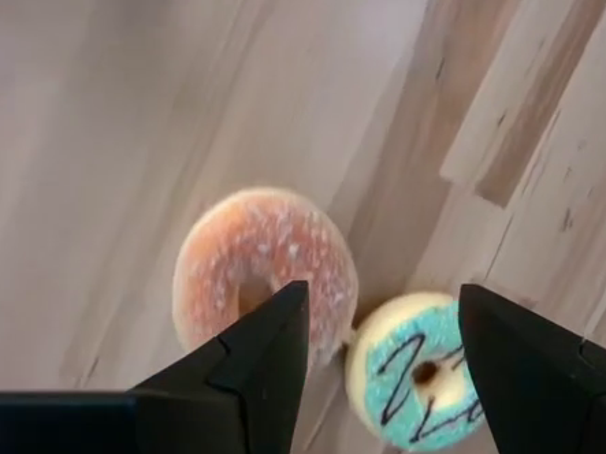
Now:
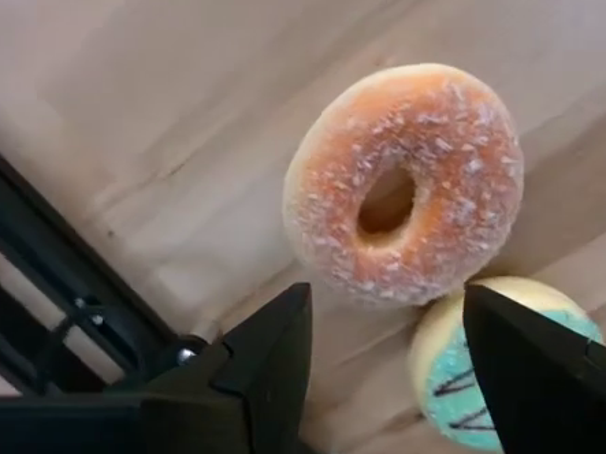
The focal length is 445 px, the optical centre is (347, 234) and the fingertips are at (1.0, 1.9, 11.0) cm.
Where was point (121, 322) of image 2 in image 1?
out of view
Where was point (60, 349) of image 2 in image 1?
out of view
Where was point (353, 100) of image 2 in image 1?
[188, 251]
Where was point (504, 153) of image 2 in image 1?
[310, 229]
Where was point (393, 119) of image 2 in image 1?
[220, 250]
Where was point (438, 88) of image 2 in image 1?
[239, 212]
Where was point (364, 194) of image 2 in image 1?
[235, 309]
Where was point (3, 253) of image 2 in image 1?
out of view
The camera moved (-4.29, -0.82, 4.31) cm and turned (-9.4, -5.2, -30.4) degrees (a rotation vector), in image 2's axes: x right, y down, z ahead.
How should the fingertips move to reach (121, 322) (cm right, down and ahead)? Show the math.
Match in image 1: out of view, so can't triangulate
Estimated depth ≈ 22.0 cm
Right of the camera = (x − centre x) × depth / focal length = (121 − 347) × 22.0 / 445 = -11.2 cm
Down from the camera = (y − centre y) × depth / focal length = (322 − 234) × 22.0 / 445 = 4.4 cm
Offset = (right, down, depth) − fingertips = (-11.2, 4.4, 22.0) − (1.0, 1.9, 11.0) = (-12.2, 2.5, 11.0) cm
Between the fingers? no
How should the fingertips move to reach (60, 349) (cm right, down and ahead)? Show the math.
Match in image 1: out of view, so can't triangulate
Estimated depth ≈ 23.1 cm
Right of the camera ≈ -15.1 cm
Down from the camera ≈ 6.1 cm
Offset = (right, down, depth) − fingertips = (-15.1, 6.1, 23.1) − (1.0, 1.9, 11.0) = (-16.1, 4.2, 12.1) cm
Between the fingers? no
